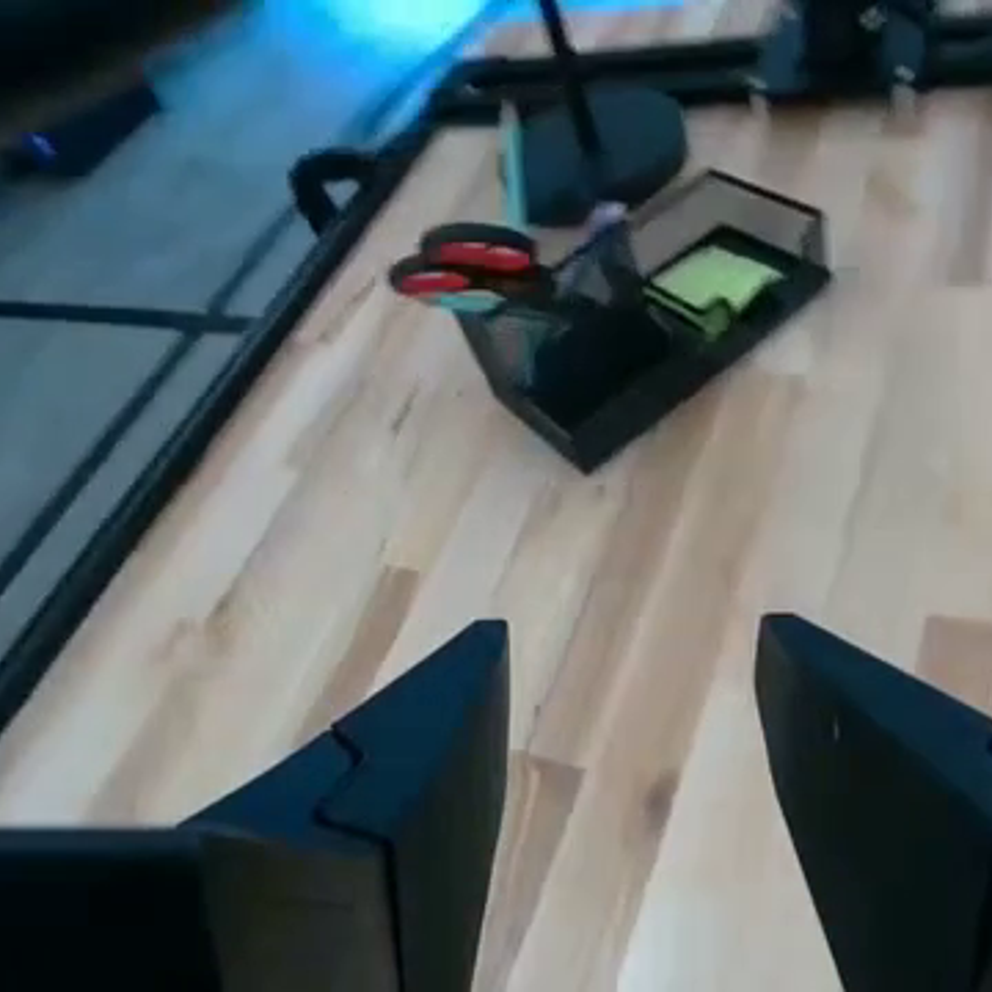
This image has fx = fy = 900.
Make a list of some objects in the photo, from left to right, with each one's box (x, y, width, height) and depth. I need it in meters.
red and black scissors: [389, 223, 165, 91]; 0.484 m
black mesh desk organizer: [457, 171, 372, 300]; 0.557 m
black round lamp base: [521, 85, 168, 141]; 0.702 m
green sticky note pad: [653, 245, 130, 69]; 0.589 m

